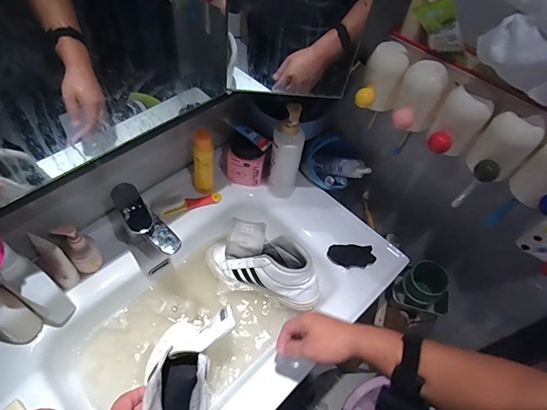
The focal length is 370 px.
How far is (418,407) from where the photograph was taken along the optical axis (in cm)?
48.2

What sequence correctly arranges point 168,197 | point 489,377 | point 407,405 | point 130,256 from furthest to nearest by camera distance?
point 168,197, point 130,256, point 407,405, point 489,377

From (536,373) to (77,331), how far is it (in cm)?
75.1

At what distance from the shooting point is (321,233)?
87.2cm

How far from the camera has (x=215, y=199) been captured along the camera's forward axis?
2.855 feet

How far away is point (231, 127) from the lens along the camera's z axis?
872 mm

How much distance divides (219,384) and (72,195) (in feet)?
1.569

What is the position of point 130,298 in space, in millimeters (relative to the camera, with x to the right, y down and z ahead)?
(-318, 206, 808)

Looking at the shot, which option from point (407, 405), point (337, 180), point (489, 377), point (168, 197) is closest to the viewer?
point (489, 377)

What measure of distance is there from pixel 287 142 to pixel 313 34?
547 millimetres

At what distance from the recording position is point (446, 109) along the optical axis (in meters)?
0.601

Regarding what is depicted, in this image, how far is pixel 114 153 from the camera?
0.527 meters

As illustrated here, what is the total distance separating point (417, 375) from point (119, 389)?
56.2 cm

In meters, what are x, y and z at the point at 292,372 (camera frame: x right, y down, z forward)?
(0.031, 0.299, 0.671)

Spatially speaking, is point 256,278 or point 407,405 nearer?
point 407,405

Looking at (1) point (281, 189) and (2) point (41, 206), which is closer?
(2) point (41, 206)

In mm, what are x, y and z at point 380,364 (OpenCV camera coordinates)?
(137, 206, 491)

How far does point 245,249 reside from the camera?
0.834 meters

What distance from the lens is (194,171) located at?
32.92 inches

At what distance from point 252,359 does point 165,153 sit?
0.480 meters

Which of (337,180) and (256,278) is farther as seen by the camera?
(337,180)

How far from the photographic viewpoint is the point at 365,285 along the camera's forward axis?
816mm

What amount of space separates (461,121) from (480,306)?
1.957 ft
